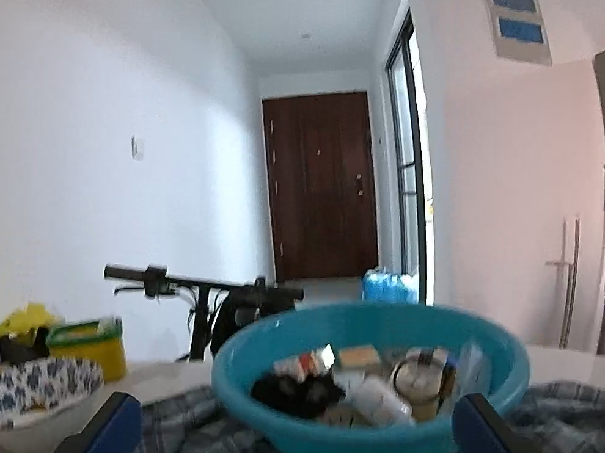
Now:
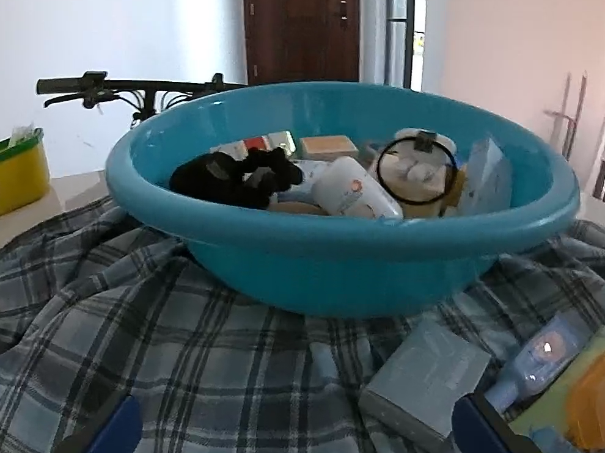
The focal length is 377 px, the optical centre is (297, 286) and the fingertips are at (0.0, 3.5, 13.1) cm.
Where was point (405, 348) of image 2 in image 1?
out of view
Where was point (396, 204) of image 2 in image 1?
[407, 405]
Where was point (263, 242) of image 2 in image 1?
[321, 441]
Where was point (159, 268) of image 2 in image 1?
[250, 452]
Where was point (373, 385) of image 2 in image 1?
out of view
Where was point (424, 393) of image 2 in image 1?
out of view
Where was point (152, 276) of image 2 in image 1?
out of view
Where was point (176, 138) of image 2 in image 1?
[250, 353]
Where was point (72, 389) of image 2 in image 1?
out of view
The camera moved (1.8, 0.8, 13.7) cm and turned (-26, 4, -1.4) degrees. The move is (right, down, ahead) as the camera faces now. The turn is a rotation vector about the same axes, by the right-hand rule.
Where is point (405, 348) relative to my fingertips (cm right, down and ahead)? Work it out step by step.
Match in image 1: out of view, so can't triangulate
Depth by eye ≈ 18.5 cm
Right of the camera ≈ 5.5 cm
Down from the camera ≈ 3.2 cm
Offset = (right, down, depth) - fingertips = (5.5, 3.2, 18.5) - (0.0, 3.5, 13.1) = (5.5, -0.3, 5.4) cm
Would the fingertips close on that exact spot? no
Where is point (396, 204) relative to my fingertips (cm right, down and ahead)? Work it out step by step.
Match in image 1: (407, 405)
Lens distortion: too large to triangulate
Depth by eye ≈ 24.0 cm
Right of the camera ≈ 6.6 cm
Down from the camera ≈ -5.5 cm
Offset = (right, down, depth) - fingertips = (6.6, -5.5, 24.0) - (0.0, 3.5, 13.1) = (6.6, -9.0, 10.9) cm
Would the fingertips close on that exact spot? no
